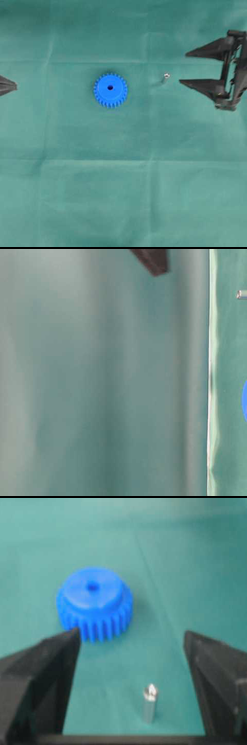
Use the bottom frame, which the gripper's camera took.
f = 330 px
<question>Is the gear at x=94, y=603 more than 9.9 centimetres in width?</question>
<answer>Nope.</answer>
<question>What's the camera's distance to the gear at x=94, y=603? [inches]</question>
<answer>13 inches.</answer>
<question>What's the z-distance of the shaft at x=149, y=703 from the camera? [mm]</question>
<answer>265 millimetres.</answer>
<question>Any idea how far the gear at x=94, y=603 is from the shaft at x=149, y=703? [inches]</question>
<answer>4 inches.</answer>
